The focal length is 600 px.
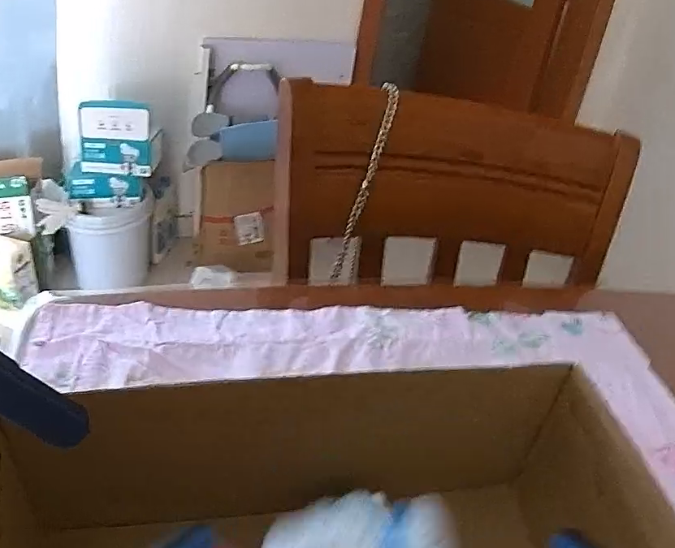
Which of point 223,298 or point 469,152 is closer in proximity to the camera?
point 223,298

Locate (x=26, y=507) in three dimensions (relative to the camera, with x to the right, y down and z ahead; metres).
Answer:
(-0.156, 0.106, 0.253)

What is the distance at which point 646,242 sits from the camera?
5.629ft

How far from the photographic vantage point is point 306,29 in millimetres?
1640

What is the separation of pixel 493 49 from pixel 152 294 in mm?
2052

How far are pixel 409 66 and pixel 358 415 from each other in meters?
2.528

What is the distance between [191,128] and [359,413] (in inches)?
57.07

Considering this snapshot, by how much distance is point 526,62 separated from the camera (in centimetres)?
205.2

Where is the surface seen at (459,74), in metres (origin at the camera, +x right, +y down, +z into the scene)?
(0.476, -0.834, 2.361)

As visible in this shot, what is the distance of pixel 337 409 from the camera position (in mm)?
273

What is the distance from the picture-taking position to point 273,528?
0.305 metres

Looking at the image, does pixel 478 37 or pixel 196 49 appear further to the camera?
pixel 478 37

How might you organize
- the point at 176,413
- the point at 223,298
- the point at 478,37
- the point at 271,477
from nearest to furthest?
1. the point at 176,413
2. the point at 271,477
3. the point at 223,298
4. the point at 478,37

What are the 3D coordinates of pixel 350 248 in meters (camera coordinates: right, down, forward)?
(0.013, -0.027, 0.639)

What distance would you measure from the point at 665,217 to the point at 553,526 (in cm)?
161.3

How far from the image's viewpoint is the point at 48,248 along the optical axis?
1.517 m

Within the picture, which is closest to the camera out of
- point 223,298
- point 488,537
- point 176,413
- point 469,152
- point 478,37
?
point 176,413

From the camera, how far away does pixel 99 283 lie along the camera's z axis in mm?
1604

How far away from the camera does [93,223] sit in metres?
1.506

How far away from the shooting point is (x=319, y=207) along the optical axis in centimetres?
58.9

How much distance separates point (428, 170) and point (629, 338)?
25.9 cm

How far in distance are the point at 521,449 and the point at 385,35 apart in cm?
245.2
